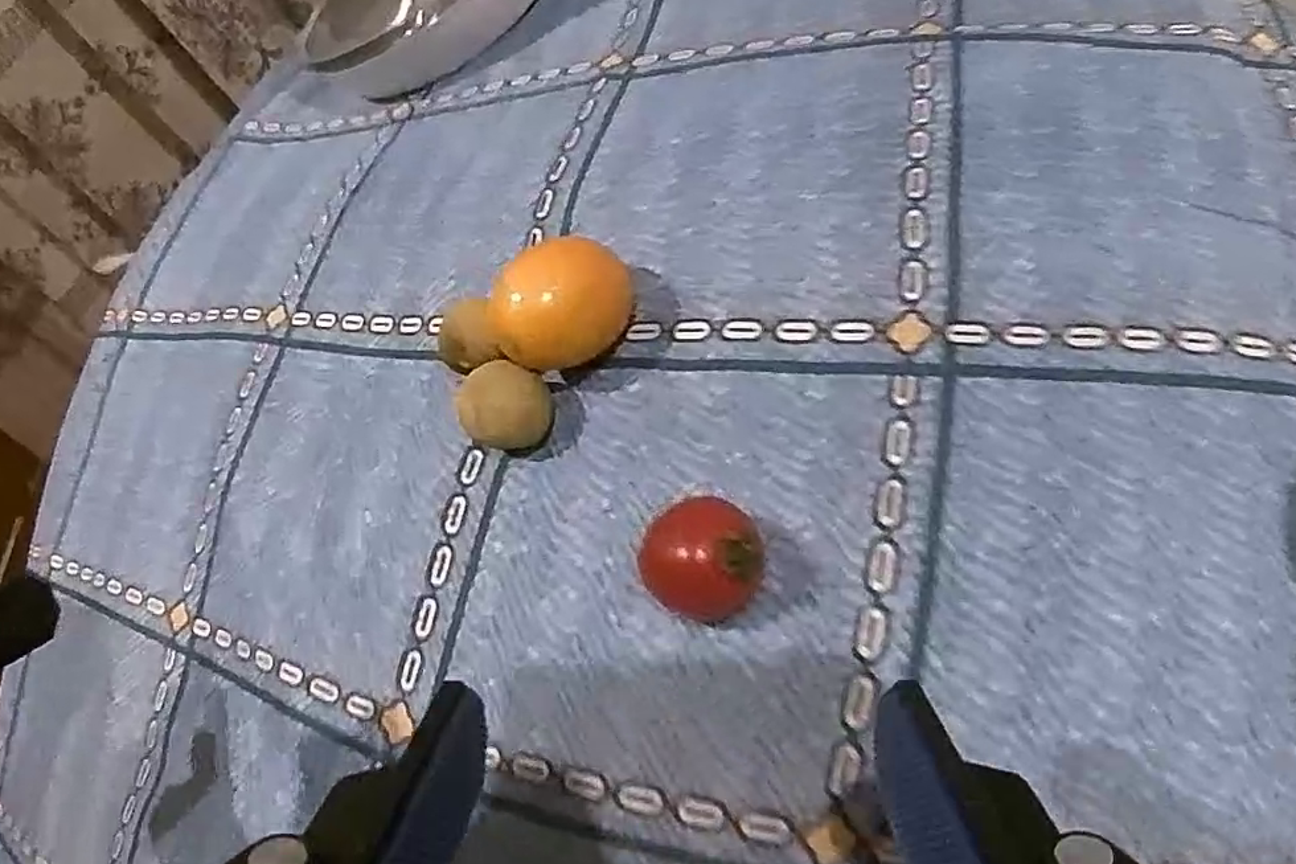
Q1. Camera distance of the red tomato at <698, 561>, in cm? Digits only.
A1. 18.3

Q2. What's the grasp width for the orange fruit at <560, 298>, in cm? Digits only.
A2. 4.1

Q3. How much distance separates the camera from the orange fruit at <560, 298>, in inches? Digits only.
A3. 8.6

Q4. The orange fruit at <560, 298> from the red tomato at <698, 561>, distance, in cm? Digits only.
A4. 8.7

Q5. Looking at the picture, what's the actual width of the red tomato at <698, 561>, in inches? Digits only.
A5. 1.1

